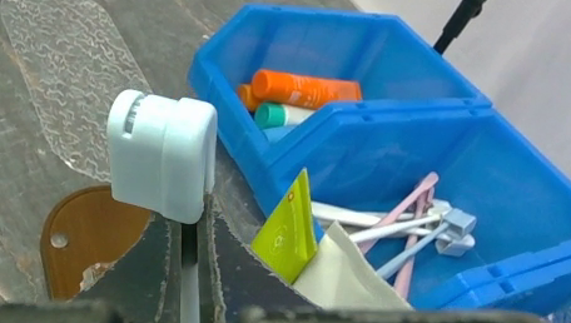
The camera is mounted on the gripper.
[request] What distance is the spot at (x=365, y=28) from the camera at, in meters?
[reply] 0.591
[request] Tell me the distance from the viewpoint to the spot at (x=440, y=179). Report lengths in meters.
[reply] 0.575
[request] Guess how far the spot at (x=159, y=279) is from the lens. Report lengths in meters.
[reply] 0.086
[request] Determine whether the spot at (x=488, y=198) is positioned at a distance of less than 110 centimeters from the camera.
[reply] yes
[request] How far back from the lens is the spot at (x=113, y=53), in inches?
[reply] 21.3
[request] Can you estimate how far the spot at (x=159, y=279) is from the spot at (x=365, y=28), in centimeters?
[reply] 54.0
